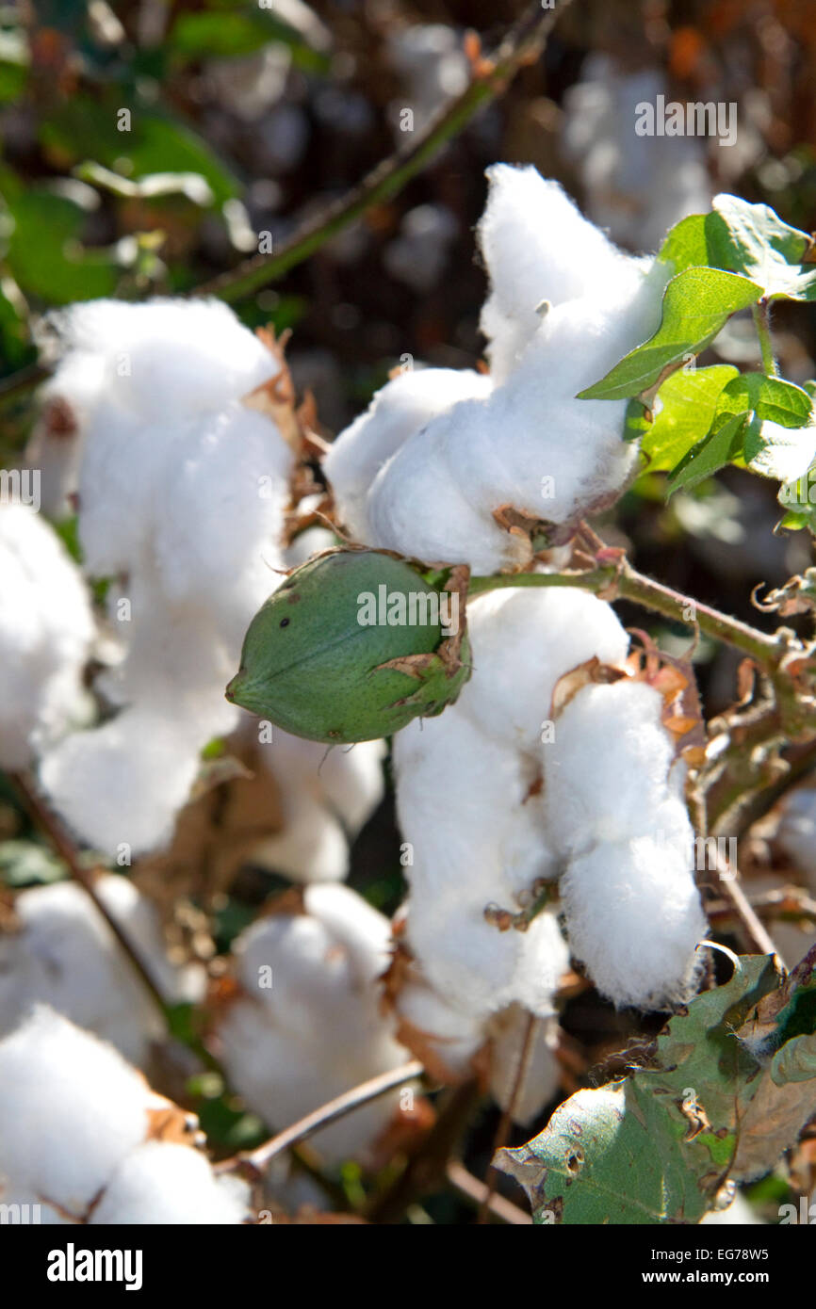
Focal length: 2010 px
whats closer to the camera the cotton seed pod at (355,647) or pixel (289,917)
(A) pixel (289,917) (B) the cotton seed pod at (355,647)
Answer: B
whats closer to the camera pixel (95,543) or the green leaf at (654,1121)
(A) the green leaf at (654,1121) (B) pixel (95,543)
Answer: A
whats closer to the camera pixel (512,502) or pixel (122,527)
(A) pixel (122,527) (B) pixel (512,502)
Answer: B
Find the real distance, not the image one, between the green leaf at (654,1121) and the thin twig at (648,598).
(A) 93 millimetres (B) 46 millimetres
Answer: A
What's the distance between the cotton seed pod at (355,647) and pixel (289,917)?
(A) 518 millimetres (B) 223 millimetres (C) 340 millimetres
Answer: B
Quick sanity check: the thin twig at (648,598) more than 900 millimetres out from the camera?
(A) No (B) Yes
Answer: A
